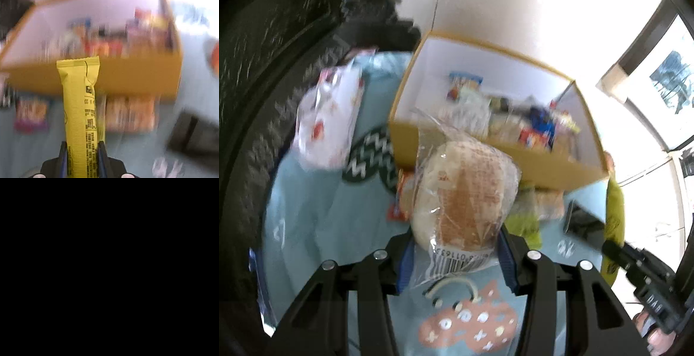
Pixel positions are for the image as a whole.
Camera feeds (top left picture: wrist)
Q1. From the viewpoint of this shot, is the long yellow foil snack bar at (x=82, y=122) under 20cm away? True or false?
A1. true

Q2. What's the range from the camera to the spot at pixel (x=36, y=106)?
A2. Looks like 28.9cm.

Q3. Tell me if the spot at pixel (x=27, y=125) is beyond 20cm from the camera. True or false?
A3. true

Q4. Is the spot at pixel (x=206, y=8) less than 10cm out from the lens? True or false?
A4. false

